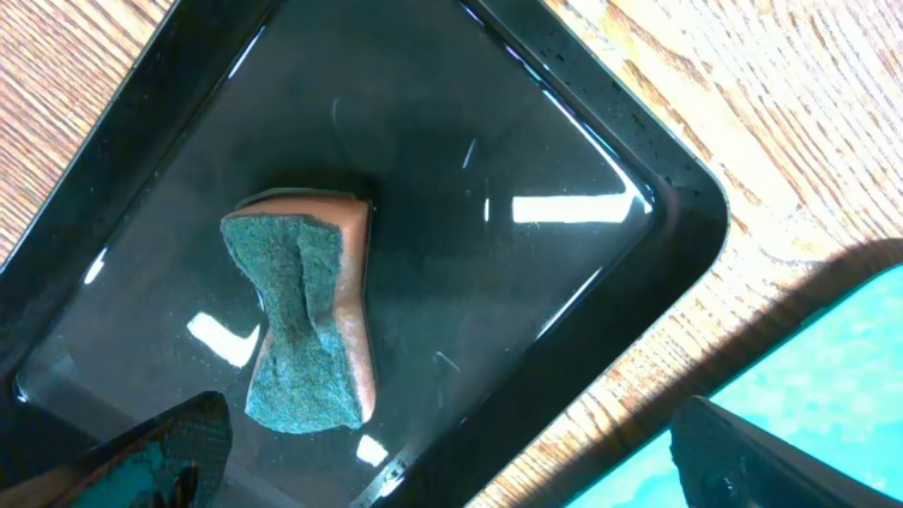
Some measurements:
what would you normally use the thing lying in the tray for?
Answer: scrubbing and washing dishes
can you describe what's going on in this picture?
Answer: a two-tone sponge, teal on top and orangey pink underneath, sits in a shiny black tray on a wood-grain surface. dark gripper fingers poke in at the bottom left and bottom right. there's also a bright turquoise item at the lower right, and light is reflecting off the tray.
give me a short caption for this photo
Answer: a pinched-looking sponge in a glossy black tray
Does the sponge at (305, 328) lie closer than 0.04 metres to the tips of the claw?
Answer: no
